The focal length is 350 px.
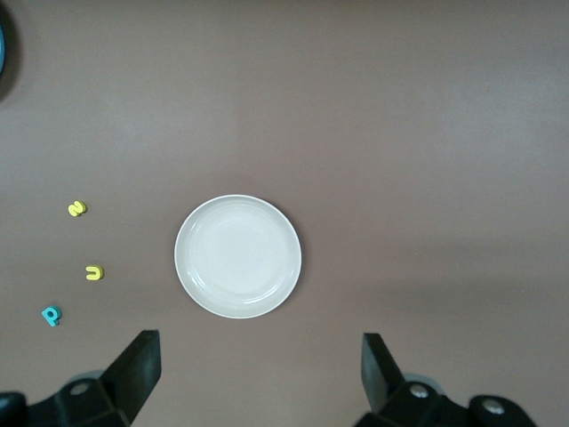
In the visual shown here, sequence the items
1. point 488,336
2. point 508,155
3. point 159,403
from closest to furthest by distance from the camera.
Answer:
1. point 508,155
2. point 488,336
3. point 159,403

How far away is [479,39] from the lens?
0.50 meters

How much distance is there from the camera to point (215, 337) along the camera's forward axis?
0.58 metres

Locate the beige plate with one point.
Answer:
(237, 256)

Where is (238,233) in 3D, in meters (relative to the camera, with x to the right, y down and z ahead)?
(-0.076, 0.029, 0.547)

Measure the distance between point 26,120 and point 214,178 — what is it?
320 mm

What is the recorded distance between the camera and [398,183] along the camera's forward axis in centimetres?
53.1

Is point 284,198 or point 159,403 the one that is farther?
point 159,403

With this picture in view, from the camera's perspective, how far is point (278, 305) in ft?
1.79

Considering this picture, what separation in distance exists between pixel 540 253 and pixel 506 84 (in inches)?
10.45

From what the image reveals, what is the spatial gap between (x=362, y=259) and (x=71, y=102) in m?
0.53

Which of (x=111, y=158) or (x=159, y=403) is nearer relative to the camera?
(x=111, y=158)

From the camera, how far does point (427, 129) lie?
51.9 centimetres

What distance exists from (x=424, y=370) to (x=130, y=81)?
66.5 centimetres

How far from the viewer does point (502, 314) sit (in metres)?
0.55

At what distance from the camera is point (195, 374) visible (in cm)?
59.1

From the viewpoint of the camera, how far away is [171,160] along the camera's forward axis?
545mm

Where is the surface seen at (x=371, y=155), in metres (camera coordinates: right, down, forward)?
(0.130, -0.092, 0.528)
